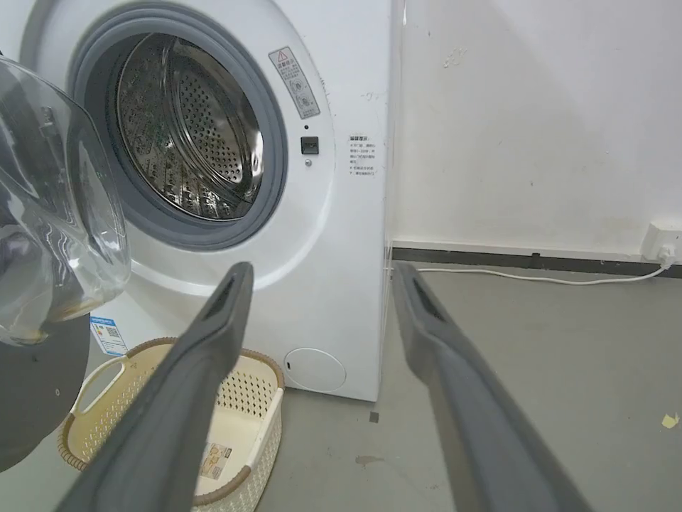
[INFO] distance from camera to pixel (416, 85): 87.2 cm
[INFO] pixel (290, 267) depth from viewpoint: 53.4 cm
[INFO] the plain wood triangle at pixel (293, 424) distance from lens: plain wood triangle not found
